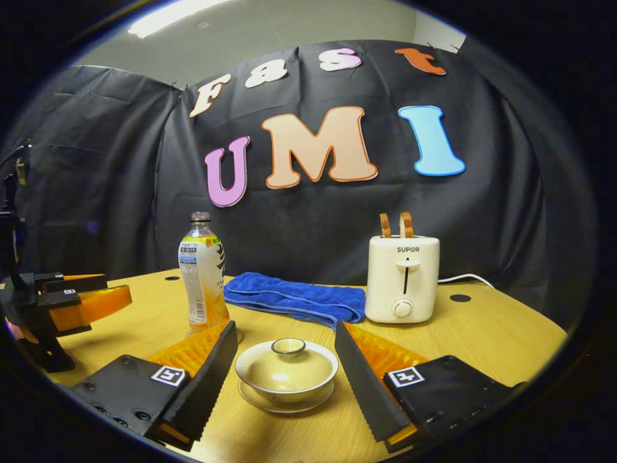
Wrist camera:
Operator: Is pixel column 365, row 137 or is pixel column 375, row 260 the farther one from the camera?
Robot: Pixel column 365, row 137.
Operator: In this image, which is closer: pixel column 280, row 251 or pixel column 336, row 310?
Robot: Pixel column 336, row 310.
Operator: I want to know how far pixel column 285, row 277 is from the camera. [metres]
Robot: Around 0.720 m.
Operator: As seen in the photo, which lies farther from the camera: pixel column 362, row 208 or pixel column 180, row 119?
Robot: Pixel column 180, row 119.
